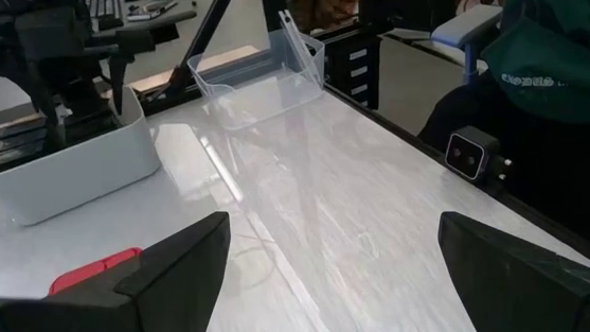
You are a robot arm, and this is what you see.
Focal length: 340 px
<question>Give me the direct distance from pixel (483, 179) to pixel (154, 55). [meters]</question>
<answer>0.788 m.</answer>
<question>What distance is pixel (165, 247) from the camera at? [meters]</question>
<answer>0.080 m.</answer>
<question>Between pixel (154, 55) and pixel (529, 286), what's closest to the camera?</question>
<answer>Pixel (529, 286).</answer>
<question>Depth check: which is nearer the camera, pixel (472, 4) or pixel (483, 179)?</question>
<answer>Pixel (483, 179).</answer>
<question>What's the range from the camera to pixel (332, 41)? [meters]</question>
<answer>0.708 m.</answer>
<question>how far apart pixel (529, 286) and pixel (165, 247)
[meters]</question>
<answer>0.079 m.</answer>
